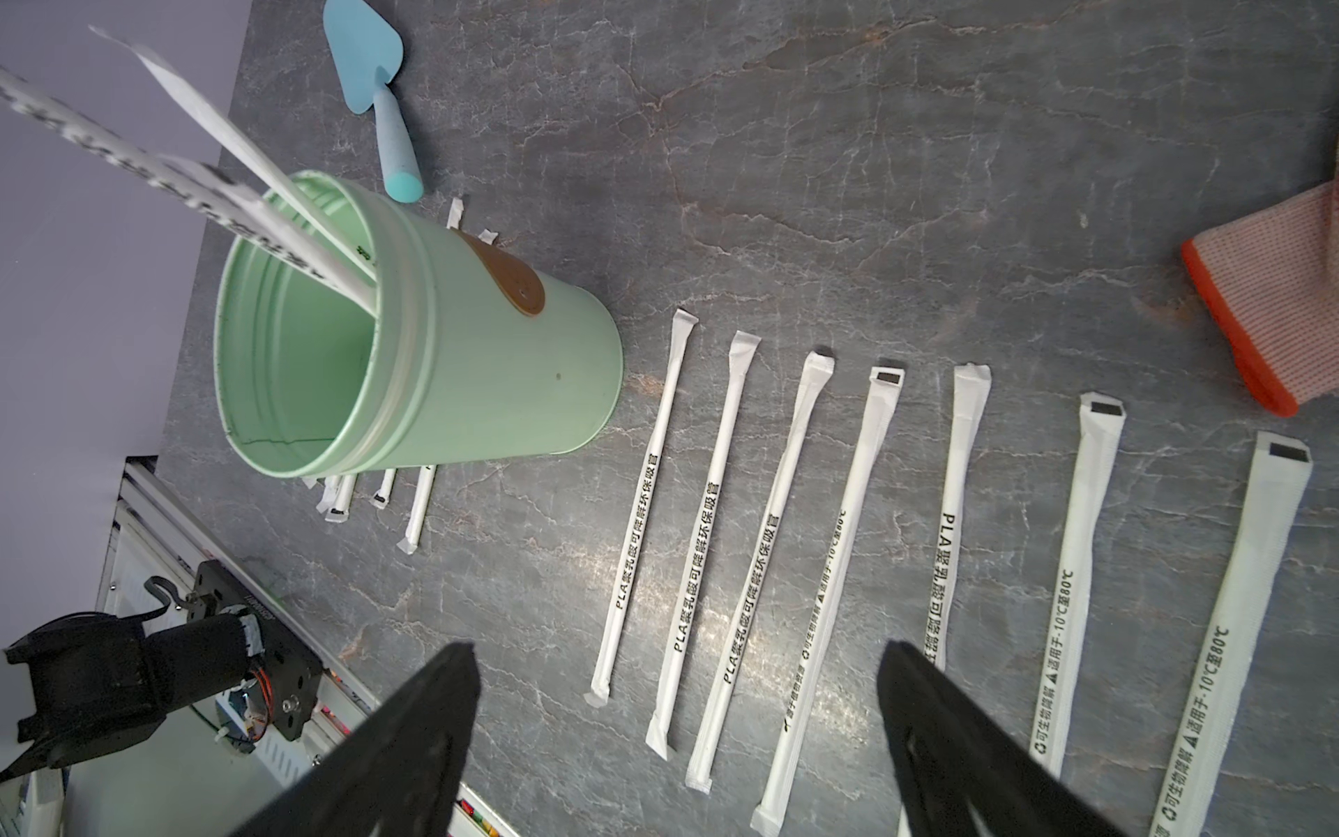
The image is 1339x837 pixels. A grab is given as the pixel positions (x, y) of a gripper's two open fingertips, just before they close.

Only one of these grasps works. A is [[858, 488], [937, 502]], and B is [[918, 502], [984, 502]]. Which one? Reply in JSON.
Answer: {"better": "B", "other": "misses"}

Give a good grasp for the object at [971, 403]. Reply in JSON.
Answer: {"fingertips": [[913, 504], [991, 518]]}

